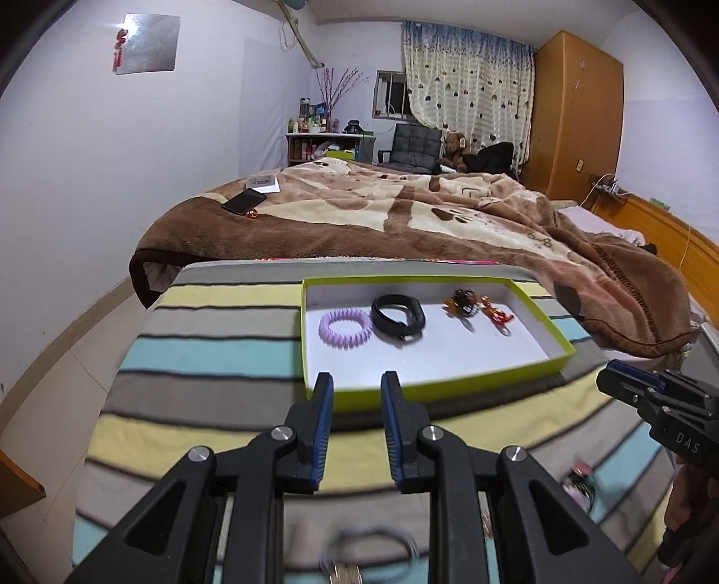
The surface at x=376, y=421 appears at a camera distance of 19.8cm.
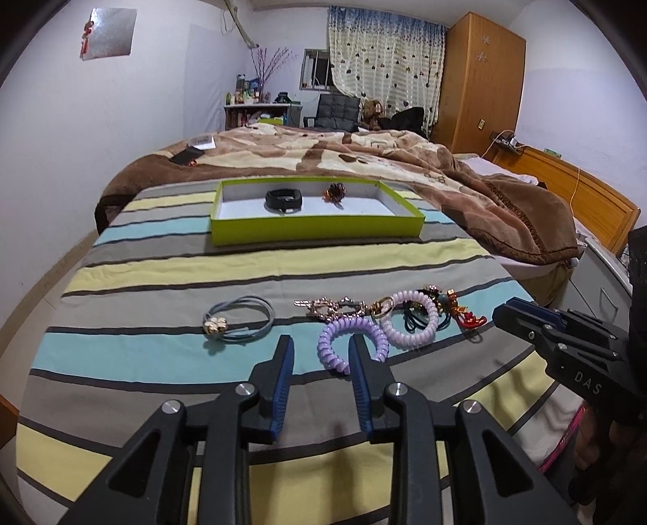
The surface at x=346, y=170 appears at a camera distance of 82.4cm.
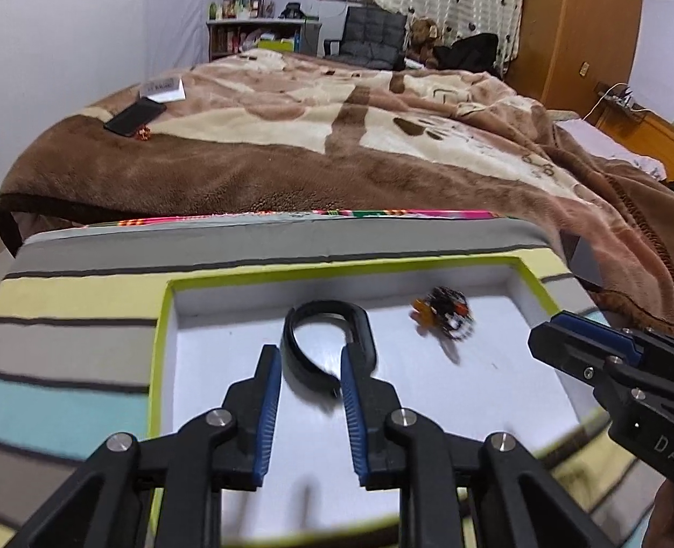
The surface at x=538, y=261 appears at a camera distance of 31.5cm.
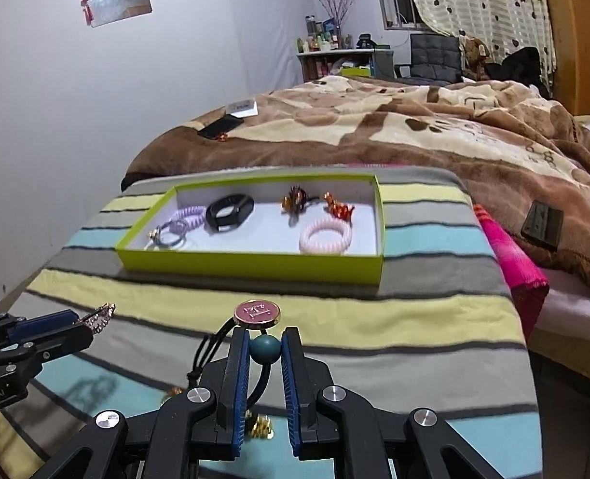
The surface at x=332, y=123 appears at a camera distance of 85.4cm.
